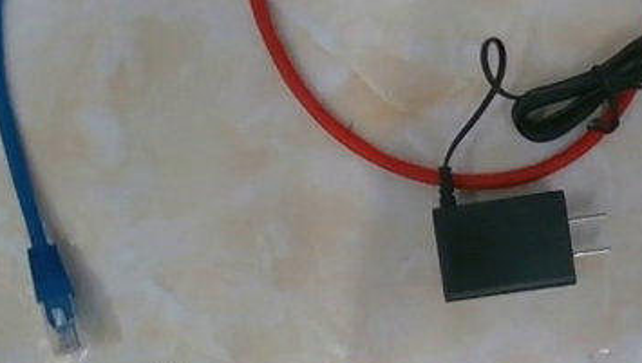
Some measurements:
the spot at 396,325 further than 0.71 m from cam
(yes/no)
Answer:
No
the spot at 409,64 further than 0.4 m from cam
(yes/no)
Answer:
No
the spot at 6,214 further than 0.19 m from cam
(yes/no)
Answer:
Yes
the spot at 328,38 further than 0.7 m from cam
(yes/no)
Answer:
No
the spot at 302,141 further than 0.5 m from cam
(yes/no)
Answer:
No
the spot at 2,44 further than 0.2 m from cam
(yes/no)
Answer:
Yes
